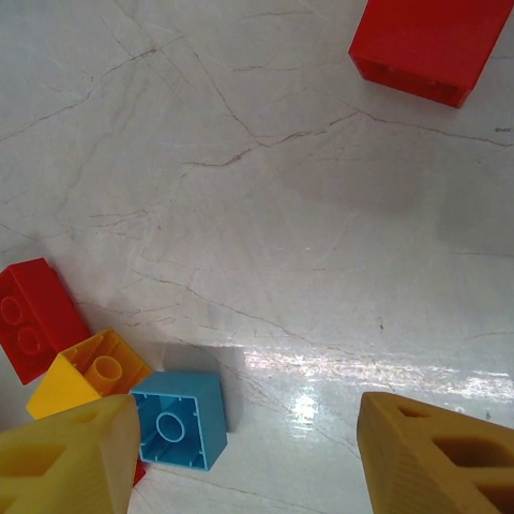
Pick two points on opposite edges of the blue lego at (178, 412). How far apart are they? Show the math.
True size ≈ 3.7 cm
Opposite edges: (177, 371), (181, 466)
Size in pixels = √((181 - 177)² + (466 - 371)²) = 95 px
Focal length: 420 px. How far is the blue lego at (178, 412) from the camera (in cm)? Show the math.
Depth = focal length × true size / size in pixels = 420 × 3.7 / 95 = 16.4 cm
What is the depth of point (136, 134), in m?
0.171
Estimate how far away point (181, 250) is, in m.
0.173
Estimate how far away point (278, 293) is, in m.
0.160
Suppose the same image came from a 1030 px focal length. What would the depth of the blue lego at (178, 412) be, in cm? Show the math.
Depth = focal length × true size / size in pixels = 1030 × 3.7 / 95 = 40.1 cm
